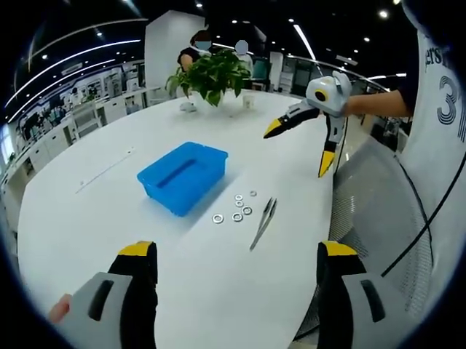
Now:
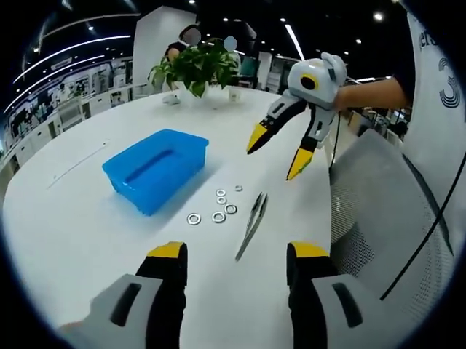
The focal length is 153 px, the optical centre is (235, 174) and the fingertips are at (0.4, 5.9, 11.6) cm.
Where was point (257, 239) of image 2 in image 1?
[268, 235]
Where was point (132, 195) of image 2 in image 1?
[165, 200]
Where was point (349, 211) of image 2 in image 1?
[348, 215]
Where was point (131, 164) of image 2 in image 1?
[161, 173]
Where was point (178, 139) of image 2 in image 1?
[201, 151]
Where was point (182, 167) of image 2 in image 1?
[206, 176]
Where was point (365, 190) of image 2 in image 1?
[363, 197]
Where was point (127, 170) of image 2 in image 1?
[158, 178]
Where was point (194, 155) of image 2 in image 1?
[216, 166]
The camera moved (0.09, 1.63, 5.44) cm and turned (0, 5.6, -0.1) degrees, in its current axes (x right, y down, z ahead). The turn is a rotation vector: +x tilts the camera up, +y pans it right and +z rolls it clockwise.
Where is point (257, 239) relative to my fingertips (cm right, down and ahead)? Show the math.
Match in image 1: (268, 235)
Lens distortion: small
Without the rotation = (268, 235) rotated by (0, -5.6, 0.1) degrees = (253, 234)
Parallax in y = 234 − 239 = -5 px, too small to triangulate
Estimated depth ≈ 18.5 cm
Right of the camera ≈ 2.9 cm
Down from the camera ≈ 8.4 cm
Offset = (right, down, depth) − fingertips = (2.9, 8.4, 18.5) − (0.4, 5.9, 11.6) = (2.5, 2.5, 6.9) cm
Between the fingers? no
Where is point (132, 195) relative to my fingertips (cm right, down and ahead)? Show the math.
Match in image 1: (165, 200)
Lens distortion: too large to triangulate
Estimated depth ≈ 15.9 cm
Right of the camera ≈ -12.8 cm
Down from the camera ≈ 2.7 cm
Offset = (right, down, depth) − fingertips = (-12.8, 2.7, 15.9) − (0.4, 5.9, 11.6) = (-13.2, -3.2, 4.3) cm
Between the fingers? no
